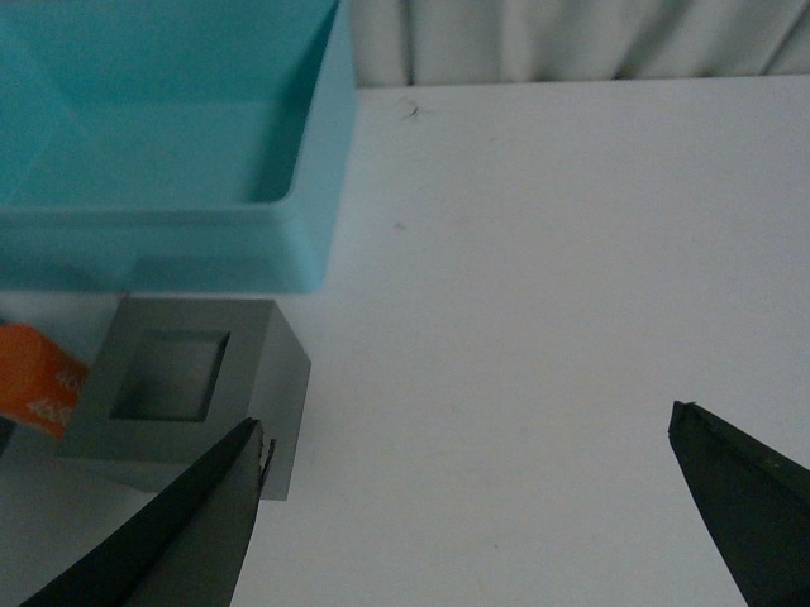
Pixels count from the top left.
How far off is the orange cylinder from the hand's fingertips? Tell me briefly. The orange cylinder is 10.5 inches away.
